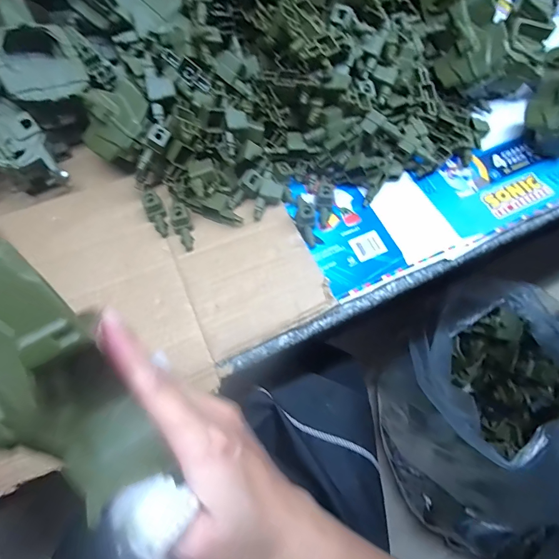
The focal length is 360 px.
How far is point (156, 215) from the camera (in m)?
0.372
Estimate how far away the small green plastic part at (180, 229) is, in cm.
37.5
